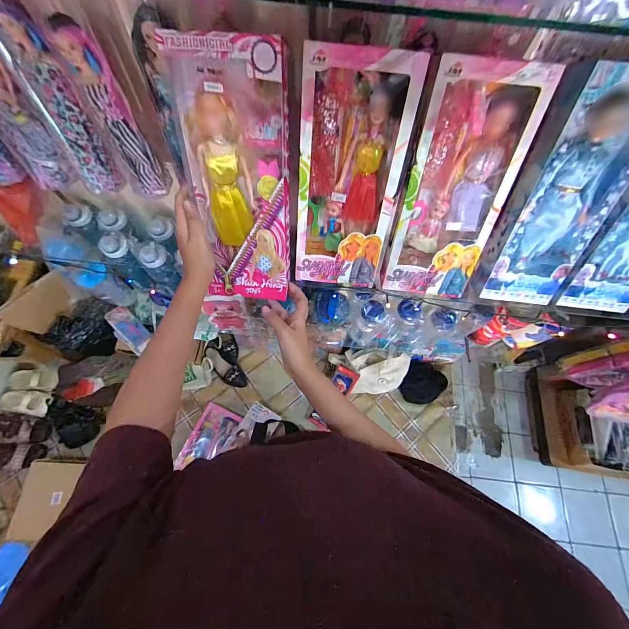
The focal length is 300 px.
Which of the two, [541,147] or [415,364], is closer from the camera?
[541,147]

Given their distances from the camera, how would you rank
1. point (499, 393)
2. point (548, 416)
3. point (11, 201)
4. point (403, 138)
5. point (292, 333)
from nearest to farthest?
1. point (403, 138)
2. point (292, 333)
3. point (11, 201)
4. point (548, 416)
5. point (499, 393)

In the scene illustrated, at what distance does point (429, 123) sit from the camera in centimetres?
38.8

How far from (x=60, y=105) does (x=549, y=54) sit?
0.719 meters

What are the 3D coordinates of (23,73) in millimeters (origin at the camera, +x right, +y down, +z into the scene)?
(-434, -359, 449)

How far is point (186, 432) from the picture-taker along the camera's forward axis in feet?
4.462

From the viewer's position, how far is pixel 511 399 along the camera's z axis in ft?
4.570

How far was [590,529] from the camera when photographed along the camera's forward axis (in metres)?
1.236

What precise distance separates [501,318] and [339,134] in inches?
23.95

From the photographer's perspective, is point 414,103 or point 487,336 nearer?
point 414,103

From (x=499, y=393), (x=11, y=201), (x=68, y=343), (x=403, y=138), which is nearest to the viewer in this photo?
(x=403, y=138)

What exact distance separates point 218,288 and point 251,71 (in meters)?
0.309

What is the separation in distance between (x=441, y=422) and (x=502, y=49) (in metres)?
1.344

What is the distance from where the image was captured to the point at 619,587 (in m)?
1.203

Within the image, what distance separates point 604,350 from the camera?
0.790 meters

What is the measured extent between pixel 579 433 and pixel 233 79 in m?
1.531

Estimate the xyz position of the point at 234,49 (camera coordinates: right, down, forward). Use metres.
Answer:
(-0.087, -0.286, 0.326)

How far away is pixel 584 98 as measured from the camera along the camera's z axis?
364mm

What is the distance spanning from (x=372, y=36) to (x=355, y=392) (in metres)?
1.245

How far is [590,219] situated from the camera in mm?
444

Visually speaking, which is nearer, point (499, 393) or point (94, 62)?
point (94, 62)

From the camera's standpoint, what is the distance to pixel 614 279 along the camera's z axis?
0.495m

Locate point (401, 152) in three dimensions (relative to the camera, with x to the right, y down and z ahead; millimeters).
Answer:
(114, -213, 396)
